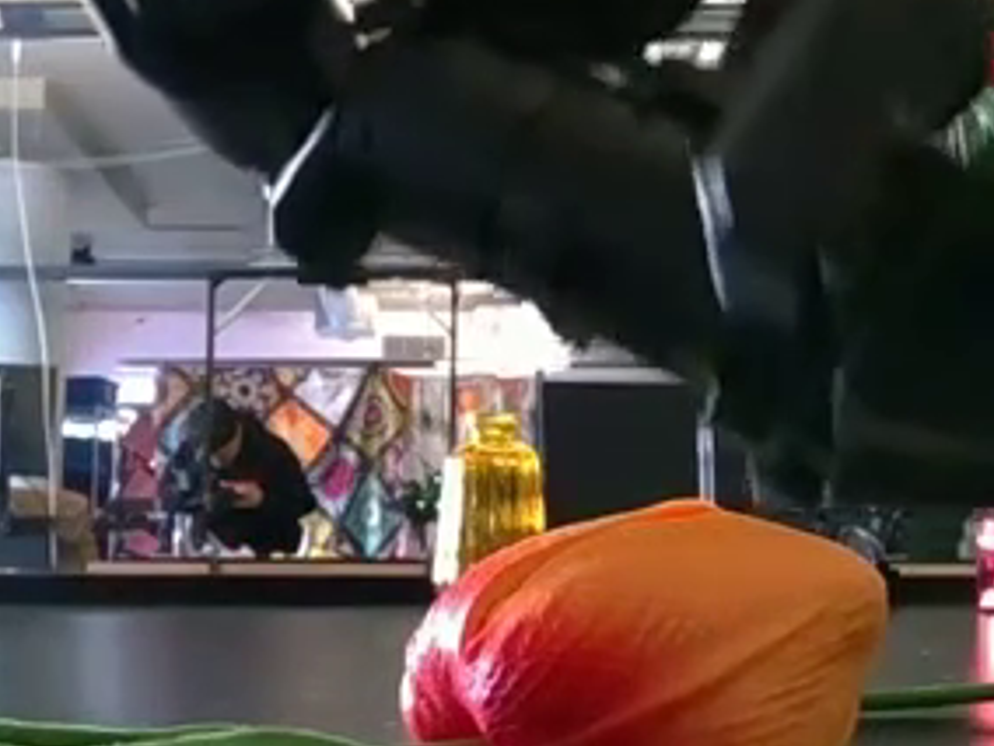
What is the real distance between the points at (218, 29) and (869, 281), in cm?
15.9
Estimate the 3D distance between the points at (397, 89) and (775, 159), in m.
0.127
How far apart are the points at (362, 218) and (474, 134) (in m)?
0.050
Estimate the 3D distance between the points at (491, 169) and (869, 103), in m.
0.108
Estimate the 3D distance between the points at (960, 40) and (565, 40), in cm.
12.3
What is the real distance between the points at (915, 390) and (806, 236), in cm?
6.2
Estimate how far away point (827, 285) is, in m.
0.216
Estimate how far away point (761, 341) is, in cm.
19.6
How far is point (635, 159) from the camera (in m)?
0.247
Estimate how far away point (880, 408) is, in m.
0.207
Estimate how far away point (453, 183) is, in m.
0.268
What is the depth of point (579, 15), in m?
0.280
